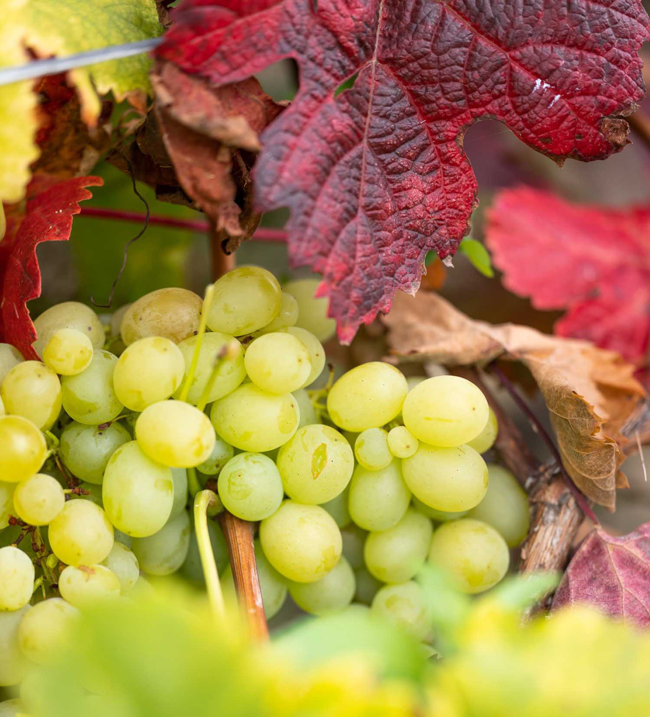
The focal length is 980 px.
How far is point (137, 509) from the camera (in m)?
0.225
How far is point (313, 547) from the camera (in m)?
0.241
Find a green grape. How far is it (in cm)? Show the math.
Pixel: (137, 491)
Opposite edges: (128, 442), (145, 536)
Span in pixels = sqrt((145 - 128)^2 + (536 - 442)^2) = 96 px
Real span ≈ 2.2 cm
Distance from the camera = focal length * real span / span in pixels = 980 * 2.2 / 96 = 22.5 cm
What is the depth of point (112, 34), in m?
0.236
